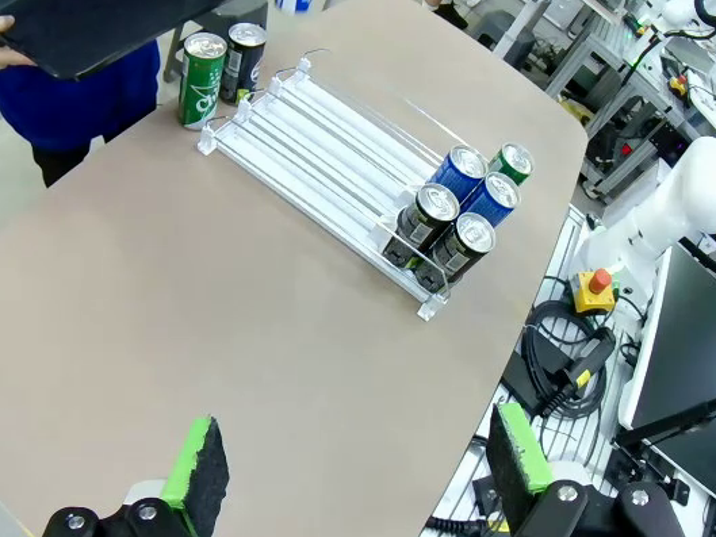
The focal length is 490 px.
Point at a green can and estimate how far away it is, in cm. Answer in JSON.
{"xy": [513, 160], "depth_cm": 58.4}
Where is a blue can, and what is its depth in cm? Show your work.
Location: (462, 169)
Edges: (444, 160), (477, 184)
Size in pixels = √((477 − 444)² + (184 − 160)²) = 41 px
Physical size ≈ 4.8 cm
Distance = focal length × physical size / size in pixels = 490 × 4.8 / 41 = 57.4 cm
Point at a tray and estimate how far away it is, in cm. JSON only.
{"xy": [85, 8], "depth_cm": 54.7}
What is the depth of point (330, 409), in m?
0.52
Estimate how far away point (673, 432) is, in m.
0.60
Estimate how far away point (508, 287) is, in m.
0.68
